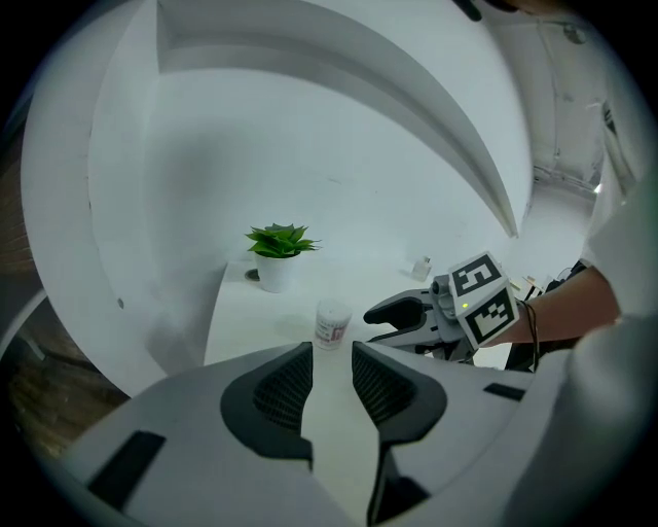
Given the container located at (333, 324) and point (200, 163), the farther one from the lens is point (200, 163).
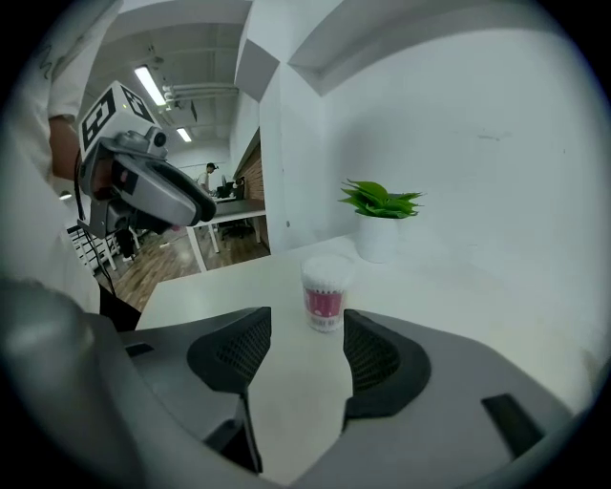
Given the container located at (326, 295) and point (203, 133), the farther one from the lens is point (203, 133).
